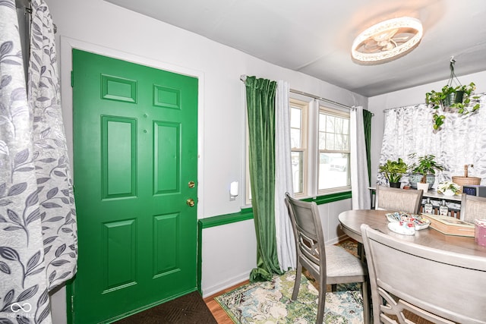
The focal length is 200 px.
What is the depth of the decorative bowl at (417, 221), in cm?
155.4
